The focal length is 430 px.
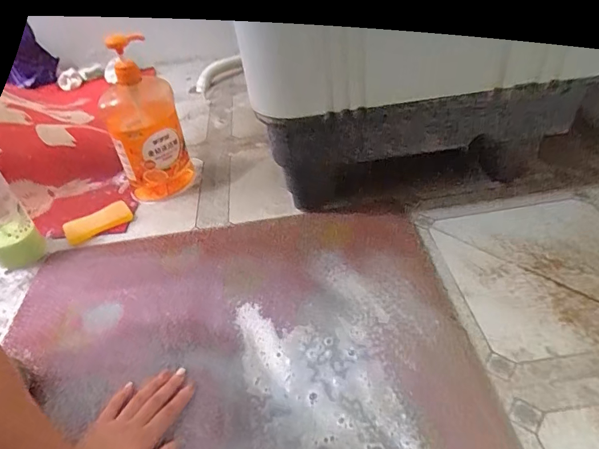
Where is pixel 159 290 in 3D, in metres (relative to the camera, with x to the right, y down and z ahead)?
(-0.197, 0.093, 0.599)

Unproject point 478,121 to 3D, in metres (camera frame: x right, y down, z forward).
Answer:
(0.240, -0.137, 0.569)

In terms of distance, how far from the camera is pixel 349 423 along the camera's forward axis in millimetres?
426

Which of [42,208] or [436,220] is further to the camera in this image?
[42,208]

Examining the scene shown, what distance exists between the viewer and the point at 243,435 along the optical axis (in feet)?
1.40

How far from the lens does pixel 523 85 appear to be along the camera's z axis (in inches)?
21.47

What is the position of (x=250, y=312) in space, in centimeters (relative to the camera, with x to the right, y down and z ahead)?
(-6.3, 11.3, 54.7)

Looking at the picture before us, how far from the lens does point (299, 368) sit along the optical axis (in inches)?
18.86

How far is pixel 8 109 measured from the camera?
829 millimetres

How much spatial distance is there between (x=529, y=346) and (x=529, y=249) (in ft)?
0.53

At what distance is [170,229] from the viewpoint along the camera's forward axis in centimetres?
71.0

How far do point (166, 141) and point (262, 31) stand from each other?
26.4 cm

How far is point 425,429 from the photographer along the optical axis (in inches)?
16.27

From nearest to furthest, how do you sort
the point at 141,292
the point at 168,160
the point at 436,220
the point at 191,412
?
1. the point at 191,412
2. the point at 141,292
3. the point at 436,220
4. the point at 168,160

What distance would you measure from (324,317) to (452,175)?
362 millimetres

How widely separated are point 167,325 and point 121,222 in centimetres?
26.2

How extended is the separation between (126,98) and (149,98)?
0.04 meters

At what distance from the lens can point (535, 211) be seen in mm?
635

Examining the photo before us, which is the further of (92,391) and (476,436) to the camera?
(92,391)

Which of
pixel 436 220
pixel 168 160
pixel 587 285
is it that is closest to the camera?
pixel 587 285

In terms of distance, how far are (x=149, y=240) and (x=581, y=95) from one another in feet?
2.20

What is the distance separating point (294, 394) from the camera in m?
0.46
